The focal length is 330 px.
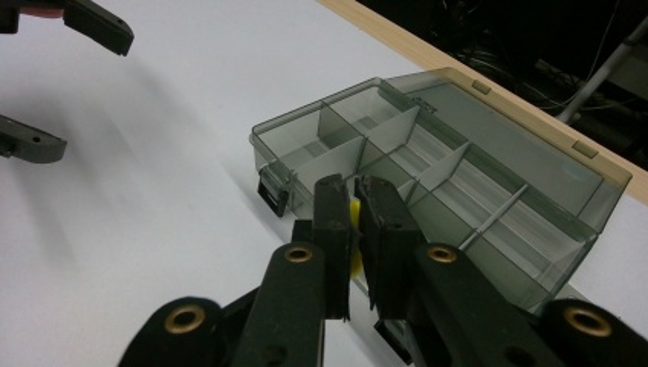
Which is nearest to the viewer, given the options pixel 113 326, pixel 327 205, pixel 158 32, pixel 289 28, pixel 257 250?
pixel 327 205

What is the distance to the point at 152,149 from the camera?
0.259m

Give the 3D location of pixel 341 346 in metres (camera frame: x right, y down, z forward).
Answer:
(0.010, 0.091, 0.185)

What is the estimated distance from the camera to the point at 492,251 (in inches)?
7.48

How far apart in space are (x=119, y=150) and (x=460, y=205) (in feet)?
0.875

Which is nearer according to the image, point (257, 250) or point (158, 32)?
point (257, 250)

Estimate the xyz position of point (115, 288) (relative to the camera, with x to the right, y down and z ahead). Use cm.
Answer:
(-11.9, 6.0, 18.9)

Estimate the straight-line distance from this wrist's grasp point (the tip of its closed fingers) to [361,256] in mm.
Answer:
27

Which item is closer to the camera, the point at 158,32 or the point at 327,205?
the point at 327,205

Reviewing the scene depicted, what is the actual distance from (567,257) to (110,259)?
0.927 feet

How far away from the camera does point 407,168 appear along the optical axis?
277mm

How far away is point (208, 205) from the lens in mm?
233

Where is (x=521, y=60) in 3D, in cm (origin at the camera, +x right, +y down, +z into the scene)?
(87.7, -54.1, 145.7)

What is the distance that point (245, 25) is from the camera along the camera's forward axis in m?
0.401

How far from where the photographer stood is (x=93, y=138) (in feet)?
0.848

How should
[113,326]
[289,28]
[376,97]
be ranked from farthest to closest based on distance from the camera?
[289,28] → [376,97] → [113,326]

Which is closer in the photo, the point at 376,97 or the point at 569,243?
the point at 569,243

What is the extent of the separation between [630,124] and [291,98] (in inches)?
73.90

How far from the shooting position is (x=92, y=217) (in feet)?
0.706

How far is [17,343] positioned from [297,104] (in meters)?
0.251

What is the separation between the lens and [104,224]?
21.4cm

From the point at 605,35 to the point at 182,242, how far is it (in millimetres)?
1784

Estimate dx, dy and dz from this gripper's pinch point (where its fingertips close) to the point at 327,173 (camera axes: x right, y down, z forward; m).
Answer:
(-0.006, -0.013, 0.124)

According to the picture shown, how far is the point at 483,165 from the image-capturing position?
9.68 inches

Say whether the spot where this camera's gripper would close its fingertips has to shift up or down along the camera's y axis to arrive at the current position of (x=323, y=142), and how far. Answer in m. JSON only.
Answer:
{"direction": "up", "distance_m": 0.040}

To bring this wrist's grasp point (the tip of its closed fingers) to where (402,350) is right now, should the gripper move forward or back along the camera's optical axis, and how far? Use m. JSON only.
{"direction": "forward", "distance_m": 0.065}

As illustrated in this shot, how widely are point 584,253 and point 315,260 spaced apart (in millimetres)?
201
